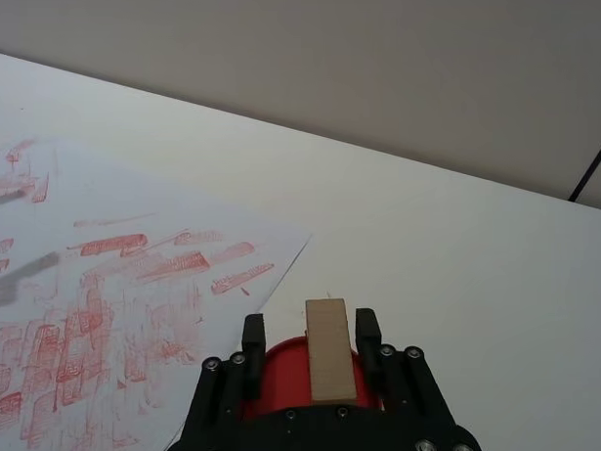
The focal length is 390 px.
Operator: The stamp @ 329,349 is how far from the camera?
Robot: 14.9 centimeters
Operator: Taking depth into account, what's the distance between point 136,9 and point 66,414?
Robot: 36.8 centimeters
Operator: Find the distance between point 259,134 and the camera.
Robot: 35.4 centimeters
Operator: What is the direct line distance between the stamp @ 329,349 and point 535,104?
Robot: 26.9 centimeters
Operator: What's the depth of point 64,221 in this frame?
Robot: 26.6 centimeters
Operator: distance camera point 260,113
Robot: 39.4 centimeters
